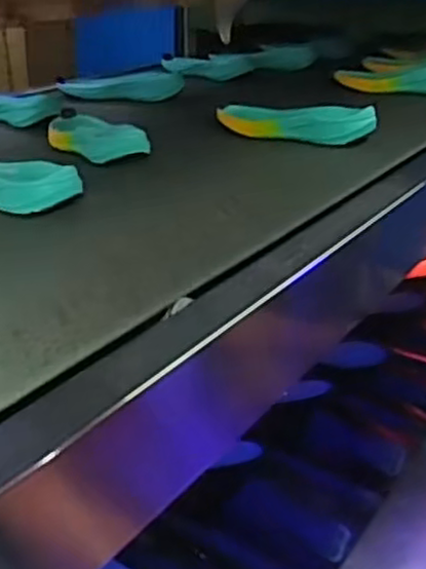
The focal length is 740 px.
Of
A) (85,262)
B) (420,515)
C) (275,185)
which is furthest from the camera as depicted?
(420,515)

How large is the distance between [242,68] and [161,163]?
2.104 ft

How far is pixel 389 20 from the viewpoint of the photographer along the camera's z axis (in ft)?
5.07

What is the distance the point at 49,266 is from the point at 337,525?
0.58 m

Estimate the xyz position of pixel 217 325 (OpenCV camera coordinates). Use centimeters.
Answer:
(0.2, 2.6, 49.2)

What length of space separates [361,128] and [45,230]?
45.2cm

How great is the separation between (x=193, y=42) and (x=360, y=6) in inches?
15.45

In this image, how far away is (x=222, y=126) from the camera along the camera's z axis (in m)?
1.03

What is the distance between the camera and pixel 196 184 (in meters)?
0.81

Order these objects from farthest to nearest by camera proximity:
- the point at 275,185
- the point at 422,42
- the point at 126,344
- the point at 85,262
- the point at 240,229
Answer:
the point at 422,42, the point at 275,185, the point at 240,229, the point at 85,262, the point at 126,344

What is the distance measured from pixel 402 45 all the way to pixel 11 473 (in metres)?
1.45

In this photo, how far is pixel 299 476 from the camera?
1.03m

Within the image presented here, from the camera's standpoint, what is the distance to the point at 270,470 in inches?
40.65

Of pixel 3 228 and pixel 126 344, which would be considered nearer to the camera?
pixel 126 344

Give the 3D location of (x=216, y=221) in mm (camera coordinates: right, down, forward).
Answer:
(3, -60, 695)

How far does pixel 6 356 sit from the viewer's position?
46.2 cm

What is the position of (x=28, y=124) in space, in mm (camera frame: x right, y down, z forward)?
(-273, -236, 1066)

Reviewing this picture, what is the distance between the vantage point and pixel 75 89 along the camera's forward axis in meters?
1.25

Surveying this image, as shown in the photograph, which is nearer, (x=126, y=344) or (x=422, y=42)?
(x=126, y=344)

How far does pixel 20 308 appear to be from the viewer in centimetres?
51.9

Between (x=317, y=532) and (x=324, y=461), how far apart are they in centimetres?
13.7

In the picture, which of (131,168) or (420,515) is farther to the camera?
(420,515)

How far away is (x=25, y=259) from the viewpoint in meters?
0.60
